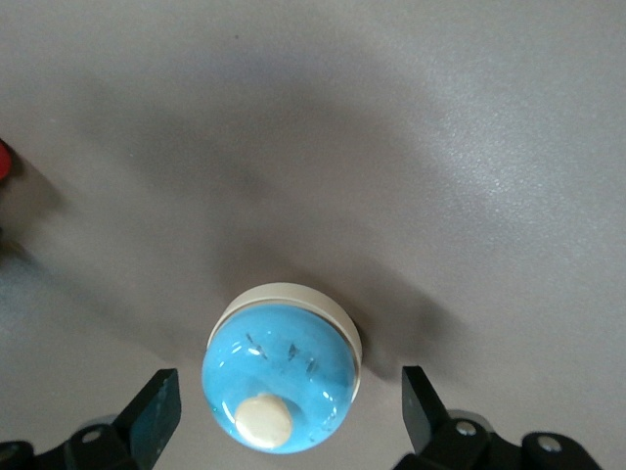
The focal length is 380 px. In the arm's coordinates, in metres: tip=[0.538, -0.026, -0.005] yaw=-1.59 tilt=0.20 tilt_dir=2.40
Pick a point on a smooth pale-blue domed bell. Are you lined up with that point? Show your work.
Smooth pale-blue domed bell: pixel (281, 367)
Where the gripper would land: (290, 374)
Error right in the picture ~ 0.004 m
Error up in the picture ~ 0.027 m
Picture right, in the arm's axes = (cos(yaw), sin(yaw)) = (cos(-1.59), sin(-1.59)) = (-0.019, -1.000)
Picture up, in the arm's axes = (-sin(yaw), cos(yaw)) = (1.000, -0.019)
Move = error right * picture right + error up * picture up = 0.004 * (-0.019, -1.000) + 0.027 * (1.000, -0.019) = (0.027, -0.005) m
New position = tip + move = (0.538, -0.026) + (0.027, -0.005) = (0.565, -0.031) m
Length of the move = sqrt(0.027**2 + (-0.005)**2) = 0.027 m
Lined up (within 0.02 m)? 0.027 >= 0.02, so no
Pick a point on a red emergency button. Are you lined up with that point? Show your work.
Red emergency button: pixel (5, 157)
Where the gripper would land: (290, 374)
Error right in the picture ~ -0.109 m
Error up in the picture ~ 0.093 m
Picture right, in the arm's axes = (cos(yaw), sin(yaw)) = (cos(-1.59), sin(-1.59)) = (-0.019, -1.000)
Picture up, in the arm's axes = (-sin(yaw), cos(yaw)) = (1.000, -0.019)
Move = error right * picture right + error up * picture up = -0.109 * (-0.019, -1.000) + 0.093 * (1.000, -0.019) = (0.095, 0.107) m
New position = tip + move = (0.538, -0.026) + (0.095, 0.107) = (0.633, 0.081) m
Length of the move = sqrt(0.095**2 + 0.107**2) = 0.143 m
Lined up (within 0.02 m)? 0.143 >= 0.02, so no
